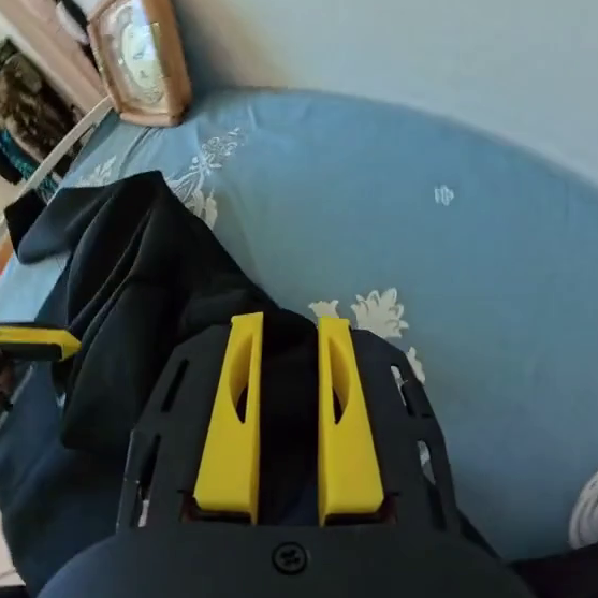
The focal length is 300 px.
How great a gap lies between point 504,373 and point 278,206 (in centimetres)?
27.0

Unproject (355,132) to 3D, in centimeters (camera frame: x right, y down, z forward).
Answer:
(6.9, -20.5, 33.9)

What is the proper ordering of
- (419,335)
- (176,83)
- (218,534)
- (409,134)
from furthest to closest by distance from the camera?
(176,83) → (409,134) → (419,335) → (218,534)

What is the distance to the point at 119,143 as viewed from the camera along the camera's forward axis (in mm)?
558

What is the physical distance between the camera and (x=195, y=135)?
449 mm

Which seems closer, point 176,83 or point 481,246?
point 481,246

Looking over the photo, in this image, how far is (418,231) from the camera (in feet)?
0.86

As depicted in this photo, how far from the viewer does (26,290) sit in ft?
1.51

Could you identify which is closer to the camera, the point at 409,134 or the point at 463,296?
the point at 463,296

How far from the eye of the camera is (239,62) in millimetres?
431

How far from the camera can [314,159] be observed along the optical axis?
33.9 cm

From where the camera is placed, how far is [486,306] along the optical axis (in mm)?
219

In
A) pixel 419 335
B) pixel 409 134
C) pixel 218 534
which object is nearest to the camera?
pixel 218 534

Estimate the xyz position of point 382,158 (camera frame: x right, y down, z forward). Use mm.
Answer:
(92, -157, 310)

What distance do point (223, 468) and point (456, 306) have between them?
0.733 ft

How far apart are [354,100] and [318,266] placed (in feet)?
0.89

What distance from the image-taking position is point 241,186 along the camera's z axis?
35.7 centimetres

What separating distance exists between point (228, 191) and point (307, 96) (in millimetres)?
206

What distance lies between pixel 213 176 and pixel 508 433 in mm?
431

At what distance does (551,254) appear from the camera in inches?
8.56

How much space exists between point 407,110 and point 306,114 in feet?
0.45

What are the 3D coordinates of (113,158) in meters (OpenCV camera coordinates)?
(-0.390, -0.306, 0.536)
